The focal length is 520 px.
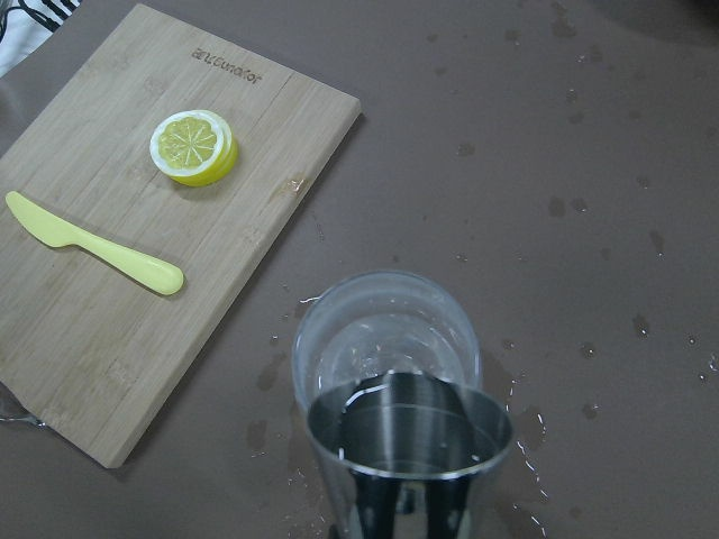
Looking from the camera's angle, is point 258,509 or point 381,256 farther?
point 381,256

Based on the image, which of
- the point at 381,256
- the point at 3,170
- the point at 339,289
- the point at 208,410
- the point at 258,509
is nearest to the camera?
the point at 339,289

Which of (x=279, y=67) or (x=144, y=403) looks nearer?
(x=144, y=403)

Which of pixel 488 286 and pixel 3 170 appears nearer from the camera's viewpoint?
pixel 488 286

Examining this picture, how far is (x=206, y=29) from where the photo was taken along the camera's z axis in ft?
1.587

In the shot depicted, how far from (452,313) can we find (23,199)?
38.3 centimetres

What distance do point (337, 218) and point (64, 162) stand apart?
0.230 m

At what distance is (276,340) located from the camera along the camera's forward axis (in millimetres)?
380

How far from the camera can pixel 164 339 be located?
370 mm

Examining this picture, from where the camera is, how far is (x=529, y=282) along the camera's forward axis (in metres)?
0.380

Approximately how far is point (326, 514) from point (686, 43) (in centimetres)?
47.1

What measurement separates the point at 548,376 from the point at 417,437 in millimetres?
223

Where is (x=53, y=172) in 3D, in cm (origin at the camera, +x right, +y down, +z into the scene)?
(-24.9, -8.2, 42.4)

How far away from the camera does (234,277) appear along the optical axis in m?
0.382

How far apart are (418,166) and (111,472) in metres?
0.317

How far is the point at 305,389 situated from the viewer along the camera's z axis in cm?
17.7

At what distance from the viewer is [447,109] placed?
17.12 inches

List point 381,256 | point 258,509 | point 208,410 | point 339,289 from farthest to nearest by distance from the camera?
point 381,256, point 208,410, point 258,509, point 339,289

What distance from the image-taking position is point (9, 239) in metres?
0.406

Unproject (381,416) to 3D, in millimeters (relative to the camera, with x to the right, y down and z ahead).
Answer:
(7, 46, 169)

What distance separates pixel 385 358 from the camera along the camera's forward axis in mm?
198

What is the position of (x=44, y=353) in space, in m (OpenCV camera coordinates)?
(-0.226, 0.058, 0.373)

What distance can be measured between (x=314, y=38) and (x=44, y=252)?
0.289 m
